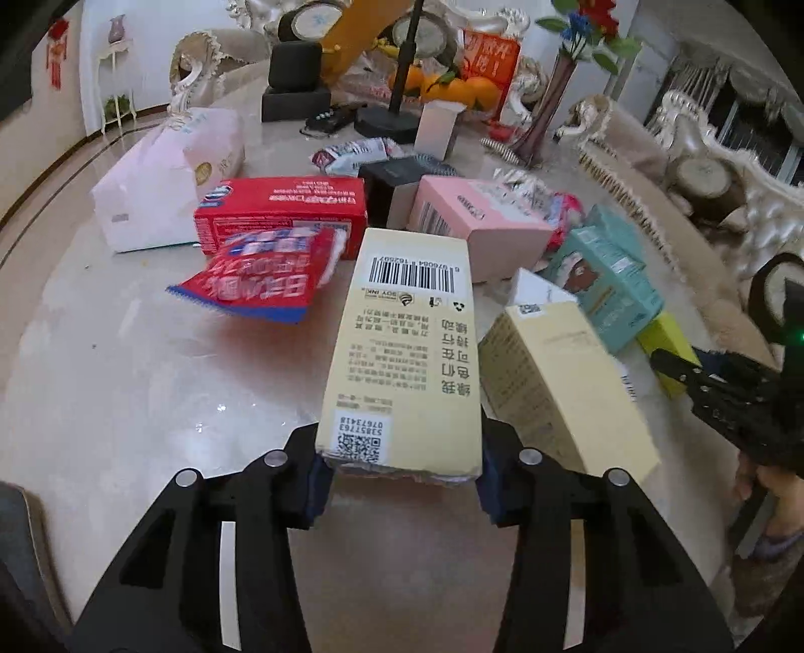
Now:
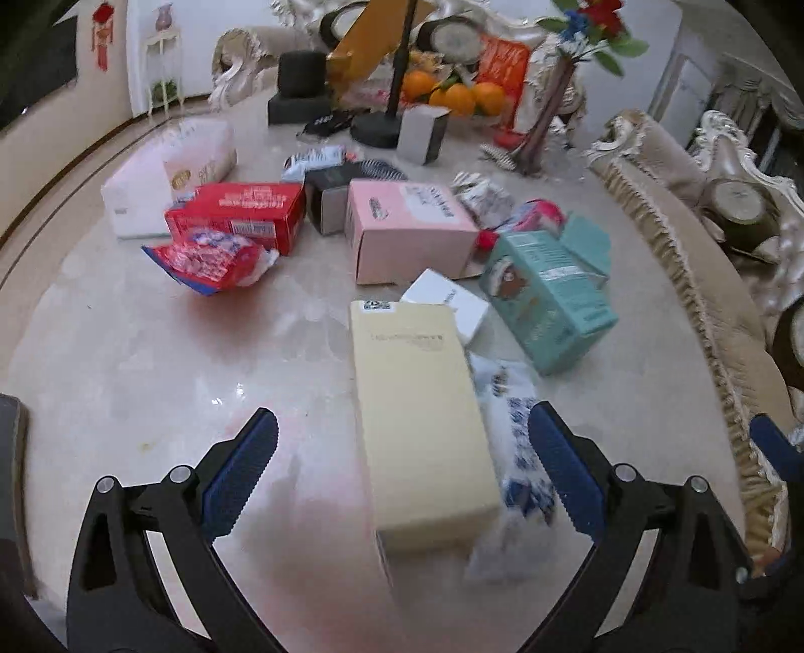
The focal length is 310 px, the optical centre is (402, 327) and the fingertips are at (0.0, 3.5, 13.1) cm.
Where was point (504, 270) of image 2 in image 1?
[574, 265]
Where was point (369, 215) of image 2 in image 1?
[468, 214]
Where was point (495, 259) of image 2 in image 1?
[564, 255]
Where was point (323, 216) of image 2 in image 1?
[391, 215]
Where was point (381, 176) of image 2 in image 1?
[439, 172]
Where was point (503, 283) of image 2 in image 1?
[573, 276]
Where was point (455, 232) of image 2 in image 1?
[538, 231]
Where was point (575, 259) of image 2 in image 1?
[621, 250]
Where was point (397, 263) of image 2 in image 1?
[496, 263]
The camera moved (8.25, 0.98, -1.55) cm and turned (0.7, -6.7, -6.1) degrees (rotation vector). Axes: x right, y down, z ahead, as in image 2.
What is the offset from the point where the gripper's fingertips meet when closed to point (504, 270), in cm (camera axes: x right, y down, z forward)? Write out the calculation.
Same point in image 1: (574, 265)
Lens distortion: too large to triangulate
Estimated depth ≈ 19.6 cm
Right of the camera ≈ 6.8 cm
Down from the camera ≈ -3.8 cm
From the fingertips = (right, down, depth) - fingertips = (6.8, -3.8, 19.6) - (0.0, 3.5, 13.1) = (6.8, -7.3, 6.5) cm
Between the fingers? no
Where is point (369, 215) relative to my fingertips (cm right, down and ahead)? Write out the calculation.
Same point in image 1: (468, 214)
Lens distortion: small
With the camera's turn undone = (468, 214) rotated by (-0.7, 6.7, 6.1) degrees = (519, 224)
Shift in x = 519 - 369 = 150 px
Pixels from centre = 519 - 402 = 117 px
Depth = (focal length × move right - pixels from centre × move ahead) / shift = (310 × 8.25 - 117 × (-1.55)) / 150 = (2557.5 - (-181.35)) / 150 = 2738.85 / 150 = 18.3 cm
Right of the camera ≈ -2.0 cm
Down from the camera ≈ -6.9 cm
From the fingertips = (right, down, depth) - fingertips = (-2.0, -6.9, 18.3) - (0.0, 3.5, 13.1) = (-2.0, -10.4, 5.2) cm
Between the fingers? no
